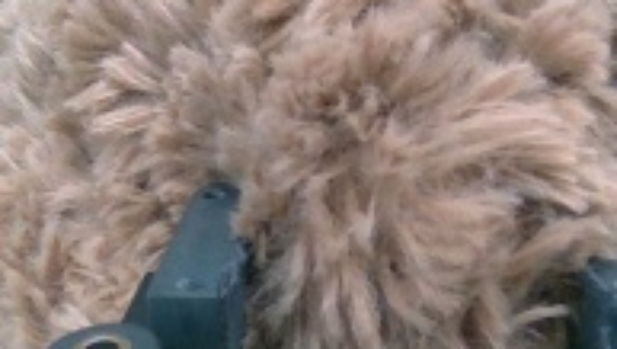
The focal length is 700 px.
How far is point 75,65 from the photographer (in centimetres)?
9.5

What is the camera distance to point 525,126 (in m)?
0.074

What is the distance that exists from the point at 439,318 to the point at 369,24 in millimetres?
33

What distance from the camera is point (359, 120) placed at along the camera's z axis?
0.245 feet

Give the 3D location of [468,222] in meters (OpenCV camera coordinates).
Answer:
(0.017, 0.005, 0.072)

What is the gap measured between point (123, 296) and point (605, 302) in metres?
0.057

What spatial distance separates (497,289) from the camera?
73 mm

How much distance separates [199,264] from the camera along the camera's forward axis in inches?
2.91

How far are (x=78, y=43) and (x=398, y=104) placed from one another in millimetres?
46

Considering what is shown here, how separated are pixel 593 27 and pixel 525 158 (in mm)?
18

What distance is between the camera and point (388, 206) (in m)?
0.073

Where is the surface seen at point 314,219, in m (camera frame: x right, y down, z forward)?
(0.001, 0.005, 0.074)

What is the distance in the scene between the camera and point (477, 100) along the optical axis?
75mm

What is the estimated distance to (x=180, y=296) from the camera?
0.069 m

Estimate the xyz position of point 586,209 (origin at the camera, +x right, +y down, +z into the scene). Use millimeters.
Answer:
(30, 4, 73)

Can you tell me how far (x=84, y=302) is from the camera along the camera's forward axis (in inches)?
3.58
